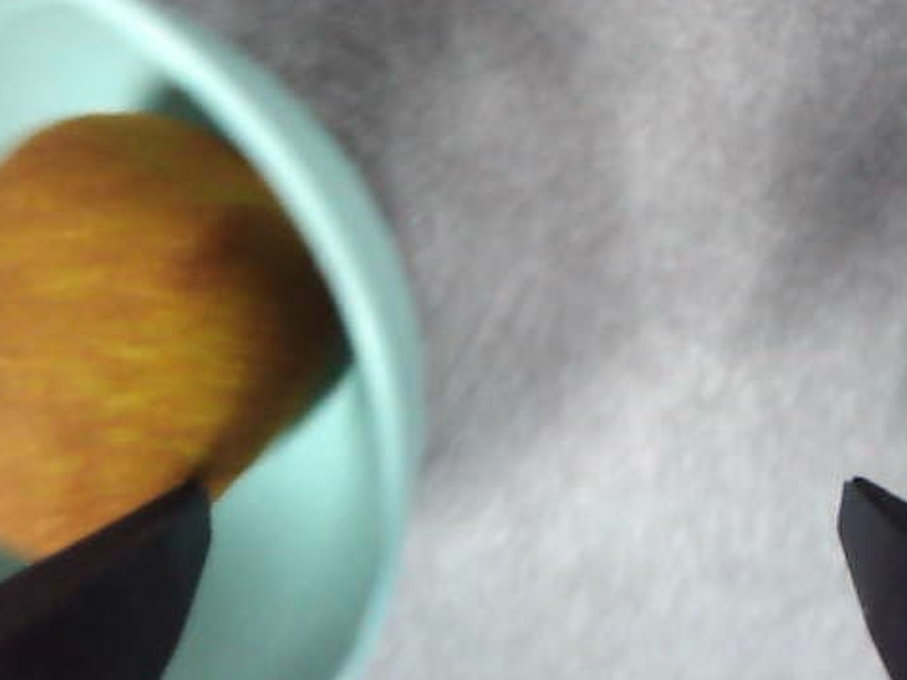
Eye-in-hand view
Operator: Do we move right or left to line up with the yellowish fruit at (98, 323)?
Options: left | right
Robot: left
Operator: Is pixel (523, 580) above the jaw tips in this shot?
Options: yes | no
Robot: no
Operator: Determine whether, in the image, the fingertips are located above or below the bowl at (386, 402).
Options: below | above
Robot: below
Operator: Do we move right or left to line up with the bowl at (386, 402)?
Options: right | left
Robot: left
